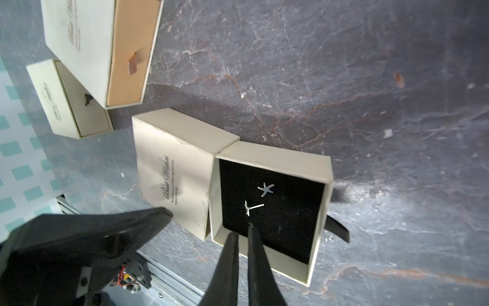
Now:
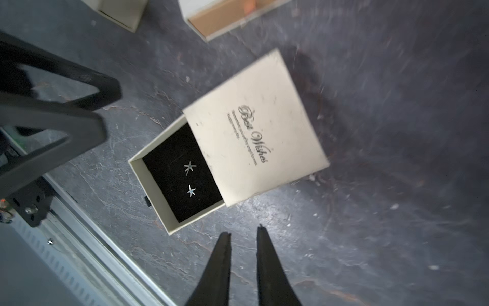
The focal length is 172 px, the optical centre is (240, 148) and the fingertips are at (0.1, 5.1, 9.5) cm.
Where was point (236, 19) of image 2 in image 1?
[140, 72]
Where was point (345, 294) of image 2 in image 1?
[405, 271]
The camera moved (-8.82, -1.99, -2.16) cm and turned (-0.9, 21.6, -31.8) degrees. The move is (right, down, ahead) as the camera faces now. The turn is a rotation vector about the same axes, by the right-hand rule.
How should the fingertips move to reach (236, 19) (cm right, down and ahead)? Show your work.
Same point in image 1: (140, 72)
Lens distortion: small
Corrected for the turn = (140, 72) rotated by (0.9, -21.6, 31.8) degrees = (111, -30)
Disparity in x = 111 - 236 = -125 px
Pixels from centre = 111 - 240 = -129 px
Depth = (focal length · move right - pixels from centre · move ahead) / disparity = (172 · (-8.82) - (-129) · (-2.16)) / (-125) = (-1517.04 - 278.64) / (-125) = -1795.68 / (-125) = 14.4 cm
Right of the camera ≈ -0.3 cm
Down from the camera ≈ -10.1 cm
Offset = (right, down, depth) - fingertips = (-0.3, -10.1, 14.4) - (0.1, 5.1, 9.5) = (-0.4, -15.2, 4.9) cm
Would closing now pinch that exact spot? no
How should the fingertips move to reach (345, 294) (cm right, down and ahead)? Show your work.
Same point in image 1: (405, 271)
Lens distortion: small
Corrected for the turn = (405, 271) rotated by (0.9, -21.6, 31.8) degrees = (245, 288)
Disparity in x = 245 - 345 = -100 px
Pixels from centre = 245 - 240 = 5 px
Depth = (focal length · move right - pixels from centre · move ahead) / disparity = (172 · (-8.82) - 5 · (-2.16)) / (-100) = (-1517.04 - (-10.8)) / (-100) = -1506.24 / (-100) = 15.1 cm
Right of the camera ≈ 9.3 cm
Down from the camera ≈ 12.0 cm
Offset = (right, down, depth) - fingertips = (9.3, 12.0, 15.1) - (0.1, 5.1, 9.5) = (9.2, 6.9, 5.6) cm
Would closing now pinch that exact spot? no
